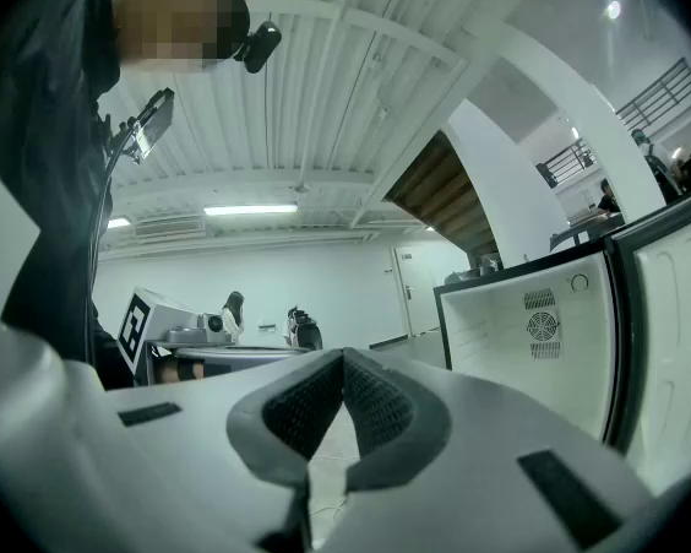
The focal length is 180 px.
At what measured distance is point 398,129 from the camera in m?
1.594

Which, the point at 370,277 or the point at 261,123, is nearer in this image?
the point at 261,123

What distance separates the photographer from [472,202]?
2.217 m

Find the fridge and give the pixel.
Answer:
[540, 348]

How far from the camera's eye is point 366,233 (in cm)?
361.7

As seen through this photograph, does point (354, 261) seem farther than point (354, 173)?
Yes

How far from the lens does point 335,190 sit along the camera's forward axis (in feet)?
8.626

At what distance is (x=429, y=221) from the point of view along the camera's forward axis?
2.844 m

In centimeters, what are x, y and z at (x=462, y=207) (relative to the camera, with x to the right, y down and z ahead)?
(167.3, -95.5, 229.8)

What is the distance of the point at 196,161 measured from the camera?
4.965ft

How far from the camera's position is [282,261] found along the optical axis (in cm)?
344.1

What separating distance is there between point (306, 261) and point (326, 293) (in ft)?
2.397

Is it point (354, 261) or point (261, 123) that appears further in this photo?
point (354, 261)

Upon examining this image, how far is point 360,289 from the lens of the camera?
3774 millimetres

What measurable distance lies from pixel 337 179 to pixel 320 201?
0.751m

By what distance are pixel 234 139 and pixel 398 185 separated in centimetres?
213.4

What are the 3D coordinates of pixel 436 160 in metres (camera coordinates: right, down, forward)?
(1.128, -1.408, 1.902)

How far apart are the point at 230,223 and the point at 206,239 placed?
1.699 ft
